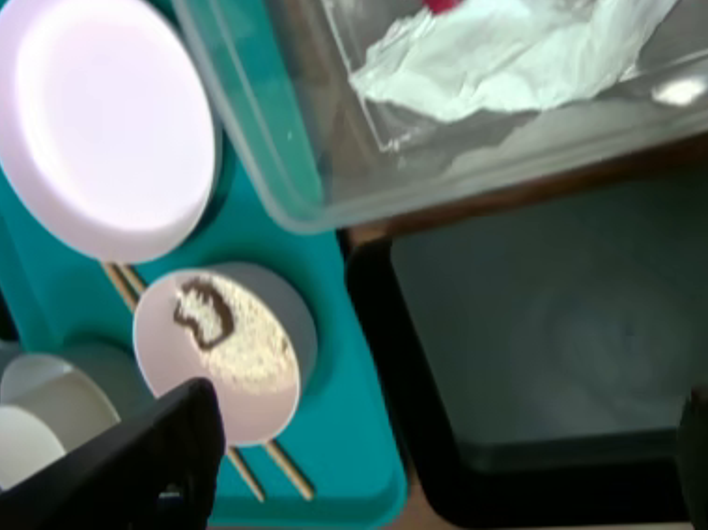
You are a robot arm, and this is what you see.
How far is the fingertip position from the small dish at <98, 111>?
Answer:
39.8 cm
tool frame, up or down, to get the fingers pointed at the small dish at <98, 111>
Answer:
down
